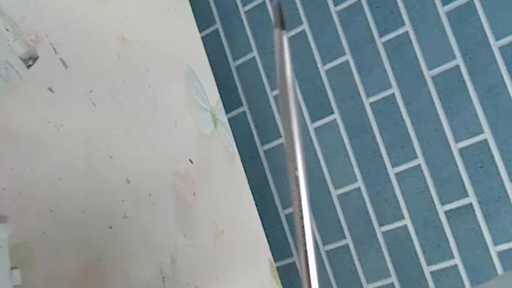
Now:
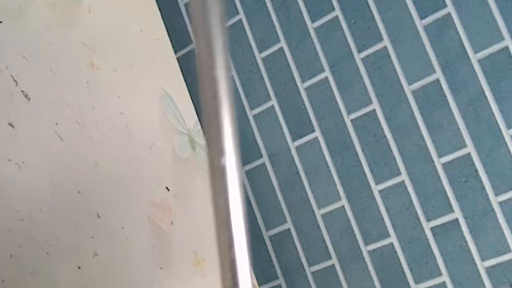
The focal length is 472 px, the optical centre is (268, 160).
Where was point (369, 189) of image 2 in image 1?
[385, 171]
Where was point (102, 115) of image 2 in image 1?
[133, 87]
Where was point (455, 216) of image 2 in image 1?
[469, 200]
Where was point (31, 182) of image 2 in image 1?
[69, 144]
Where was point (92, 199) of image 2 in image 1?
[123, 164]
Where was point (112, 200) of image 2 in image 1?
[141, 167]
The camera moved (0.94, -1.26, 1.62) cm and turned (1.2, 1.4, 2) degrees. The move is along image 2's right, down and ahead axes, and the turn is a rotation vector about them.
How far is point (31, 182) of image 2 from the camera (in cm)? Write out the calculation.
Same point in image 1: (69, 144)
Lens distortion: small
With the camera's turn undone = (69, 144) rotated by (-1.2, -1.4, -2) degrees = (55, 161)
Disparity in x = 55 - 31 = 24 px
Pixels from centre = 55 - 268 = -213 px
Depth = (focal length × move right - pixels from centre × move ahead) / disparity = (472 × 0.94 - (-213) × 1.62) / 24 = (443.68 - (-345.06)) / 24 = 788.74 / 24 = 32.9 cm
